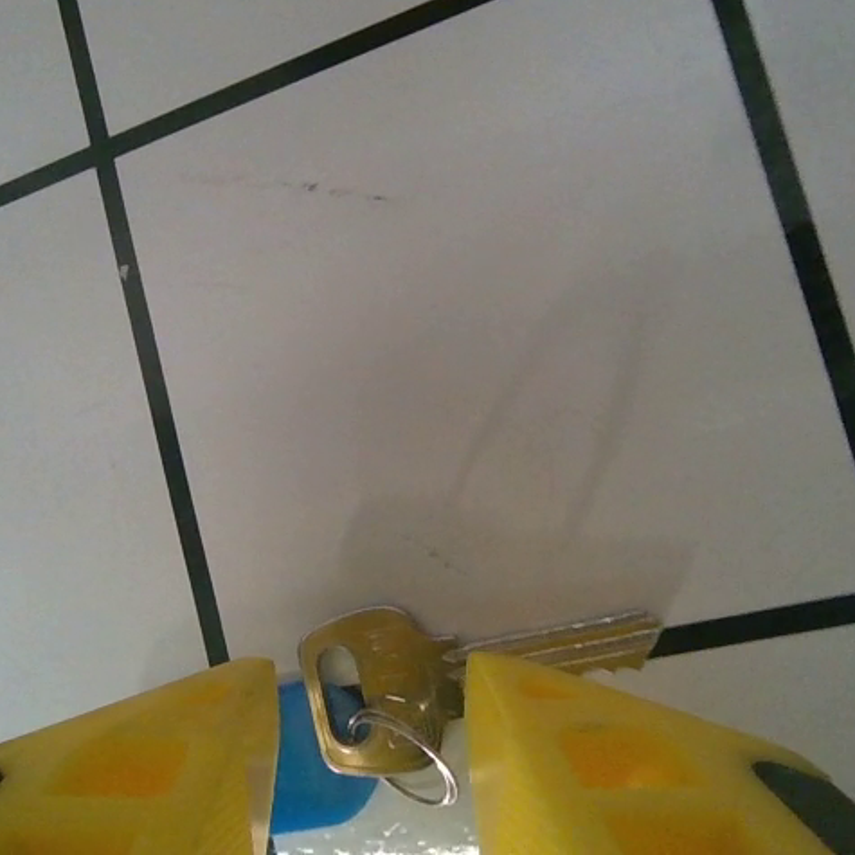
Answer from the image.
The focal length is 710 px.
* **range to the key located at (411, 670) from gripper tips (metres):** 0.017
